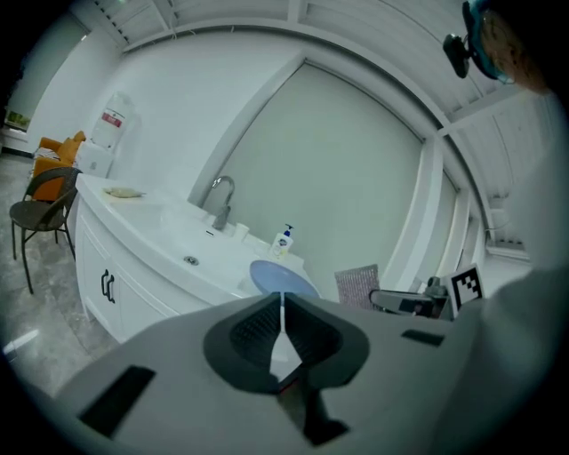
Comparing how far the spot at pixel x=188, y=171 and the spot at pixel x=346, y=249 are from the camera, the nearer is the spot at pixel x=188, y=171.
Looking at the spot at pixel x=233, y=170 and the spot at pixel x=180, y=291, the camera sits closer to the spot at pixel x=180, y=291.
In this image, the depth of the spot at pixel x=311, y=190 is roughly 88.9 cm.
